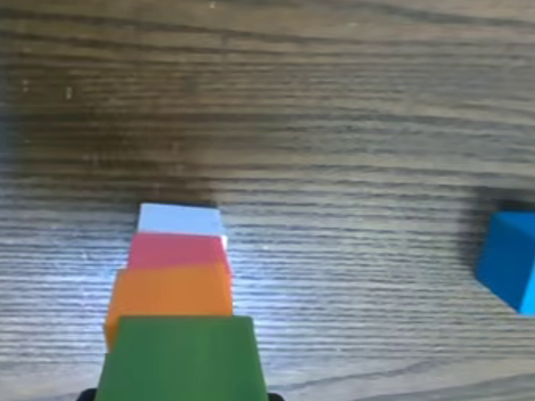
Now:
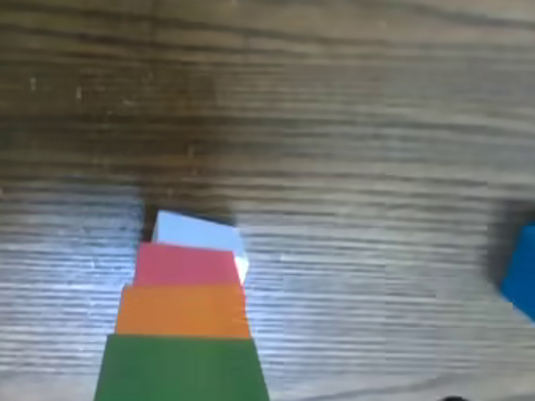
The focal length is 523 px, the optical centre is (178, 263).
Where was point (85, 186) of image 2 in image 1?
[76, 182]
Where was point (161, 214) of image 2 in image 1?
[146, 205]
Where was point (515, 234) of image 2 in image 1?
[486, 221]
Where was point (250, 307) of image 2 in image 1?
[236, 294]
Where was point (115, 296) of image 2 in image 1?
[107, 287]
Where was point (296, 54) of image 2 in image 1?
[272, 54]
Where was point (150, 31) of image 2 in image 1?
[134, 34]
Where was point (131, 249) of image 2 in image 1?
[121, 241]
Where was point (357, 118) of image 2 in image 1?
[332, 113]
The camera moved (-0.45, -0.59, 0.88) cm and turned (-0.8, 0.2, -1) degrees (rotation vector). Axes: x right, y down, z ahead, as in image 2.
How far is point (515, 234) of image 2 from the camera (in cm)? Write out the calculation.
Match in image 1: (486, 221)
Lens distortion: small
Without the rotation = (486, 221) rotated by (0.8, -0.2, 1) degrees = (485, 219)
Parallax in x = 485 - 515 = -30 px
Pixels from centre = 485 - 178 = 307 px
Depth = (focal length × move right - pixels from centre × move ahead) / parallax = (523 × (-0.45) - 307 × 0.88) / (-30) = (-235.35 - 270.16) / (-30) = -505.51 / (-30) = 16.9 cm
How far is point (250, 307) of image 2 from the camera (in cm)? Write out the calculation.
Match in image 1: (236, 294)
Lens distortion: small
Without the rotation = (236, 294) rotated by (0.8, -0.2, 1) degrees = (234, 288)
Parallax in y = 288 - 307 = -19 px
Pixels from centre = 288 - 263 = 25 px
Depth = (focal length × move down - pixels from centre × move ahead) / parallax = (523 × (-0.59) - 25 × 0.88) / (-19) = (-308.57 - 22) / (-19) = -330.57 / (-19) = 17.4 cm
